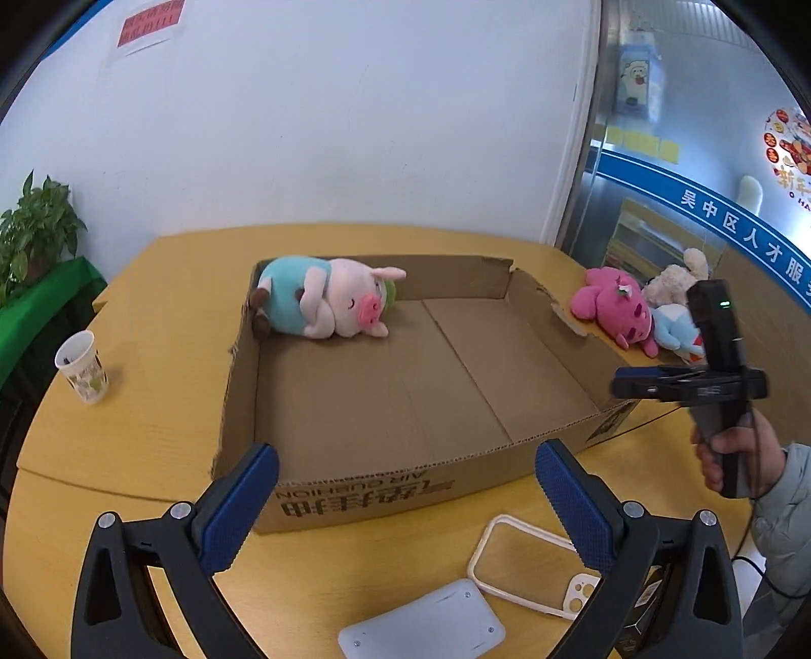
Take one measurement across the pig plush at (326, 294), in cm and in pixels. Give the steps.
Physical size: about 9.1 cm
Edge pixels: (326, 337), (327, 260)
Size in pixels = sqrt((327 - 326)^2 + (337 - 260)^2) = 77 px
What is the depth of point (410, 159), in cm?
76.2
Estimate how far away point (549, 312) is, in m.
0.463
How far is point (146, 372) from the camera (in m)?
0.301
